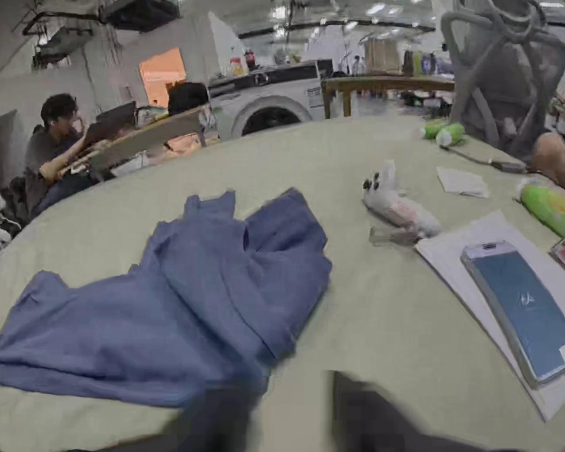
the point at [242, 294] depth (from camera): 182 millimetres
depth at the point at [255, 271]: 206 millimetres
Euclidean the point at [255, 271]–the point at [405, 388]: 147 millimetres
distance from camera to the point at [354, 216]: 320 millimetres
